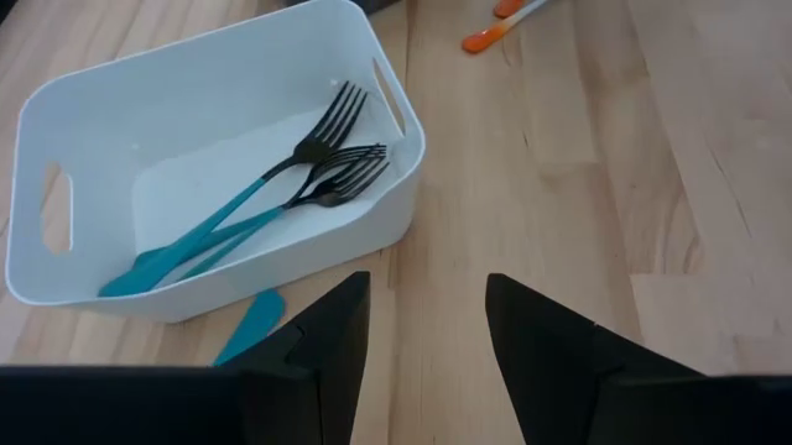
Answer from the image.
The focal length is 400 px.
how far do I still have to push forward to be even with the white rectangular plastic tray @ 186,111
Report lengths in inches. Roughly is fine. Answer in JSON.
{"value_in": 7}
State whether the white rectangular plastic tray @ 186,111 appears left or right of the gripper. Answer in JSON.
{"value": "left"}
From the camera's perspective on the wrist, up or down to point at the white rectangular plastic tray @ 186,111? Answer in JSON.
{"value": "up"}
